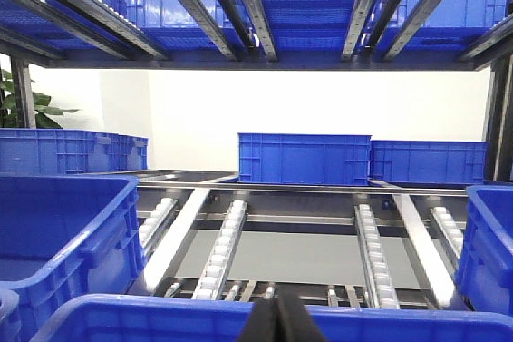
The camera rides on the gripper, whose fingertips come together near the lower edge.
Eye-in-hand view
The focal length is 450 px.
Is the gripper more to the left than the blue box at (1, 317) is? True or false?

False.

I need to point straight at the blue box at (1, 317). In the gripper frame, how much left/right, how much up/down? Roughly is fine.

Left by 0.25 meters, then down by 0.17 meters.

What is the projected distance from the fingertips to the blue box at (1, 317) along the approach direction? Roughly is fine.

Around 0.25 meters.

